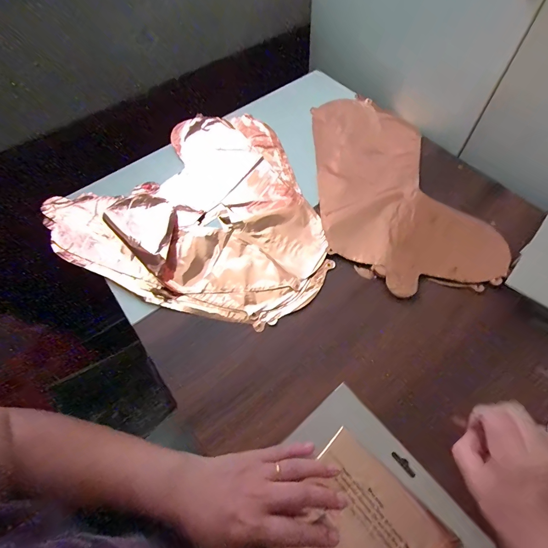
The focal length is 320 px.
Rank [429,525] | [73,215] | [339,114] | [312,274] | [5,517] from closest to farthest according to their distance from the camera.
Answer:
[5,517], [429,525], [312,274], [73,215], [339,114]

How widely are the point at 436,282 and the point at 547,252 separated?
0.142m

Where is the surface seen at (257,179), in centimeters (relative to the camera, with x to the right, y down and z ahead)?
(-2.8, -15.5, 53.1)

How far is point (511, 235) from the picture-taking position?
1.478 feet

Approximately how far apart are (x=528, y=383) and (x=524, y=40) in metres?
0.442

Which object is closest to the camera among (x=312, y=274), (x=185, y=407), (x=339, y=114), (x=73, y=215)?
(x=185, y=407)

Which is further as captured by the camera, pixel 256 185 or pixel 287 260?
pixel 256 185

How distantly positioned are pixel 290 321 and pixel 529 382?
27.9 centimetres

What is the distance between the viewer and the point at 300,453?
0.319 meters

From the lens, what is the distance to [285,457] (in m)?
0.315

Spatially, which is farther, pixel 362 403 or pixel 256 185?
pixel 256 185

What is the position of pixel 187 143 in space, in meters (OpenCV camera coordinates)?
(-0.154, -0.233, 0.576)

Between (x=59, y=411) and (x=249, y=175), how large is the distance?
1.349ft

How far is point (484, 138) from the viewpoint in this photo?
52.2 cm

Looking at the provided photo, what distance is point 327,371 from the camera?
38.9cm

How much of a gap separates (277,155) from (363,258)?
245 millimetres

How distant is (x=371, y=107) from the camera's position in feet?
2.034

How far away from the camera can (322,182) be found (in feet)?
1.737

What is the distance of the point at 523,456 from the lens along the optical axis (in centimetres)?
25.1

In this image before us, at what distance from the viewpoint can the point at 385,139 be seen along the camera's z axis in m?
0.575

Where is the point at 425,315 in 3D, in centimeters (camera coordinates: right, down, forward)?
(19.3, 5.2, 41.1)

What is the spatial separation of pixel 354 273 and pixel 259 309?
0.460 ft

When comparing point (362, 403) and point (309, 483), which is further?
point (362, 403)
